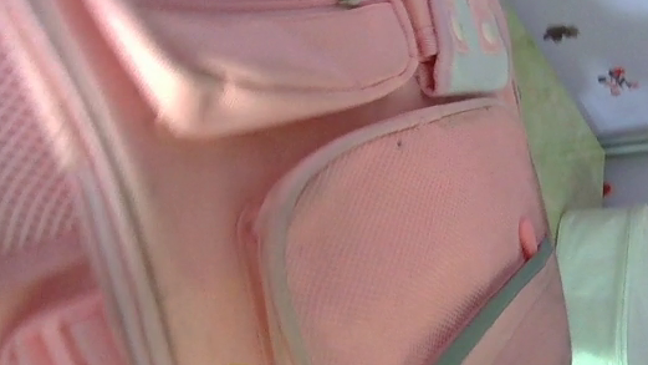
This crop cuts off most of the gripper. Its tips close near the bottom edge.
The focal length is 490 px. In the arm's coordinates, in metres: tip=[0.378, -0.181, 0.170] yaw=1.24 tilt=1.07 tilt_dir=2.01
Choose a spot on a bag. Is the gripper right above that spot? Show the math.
Bag: pixel (255, 158)
Where the gripper would land: (198, 334)
Gap right in the image ≈ 0.015 m
Gap up in the image ≈ 0.053 m
Image right, in the arm's axes = (cos(yaw), sin(yaw)) = (cos(1.24), sin(1.24)) = (0.325, 0.946)
Image up, in the arm's axes = (-sin(yaw), cos(yaw)) = (-0.946, 0.325)
Move = gap right × image right + gap up × image up = 0.015 × (0.325, 0.946) + 0.053 × (-0.946, 0.325) = (-0.045, 0.031) m
New position = tip + move = (0.378, -0.181) + (-0.045, 0.031) = (0.333, -0.150) m
Distance to move = √((-0.045)² + 0.031²) = 0.055 m
Lined up (within 0.02 m)? 0.055 ≥ 0.02, so no
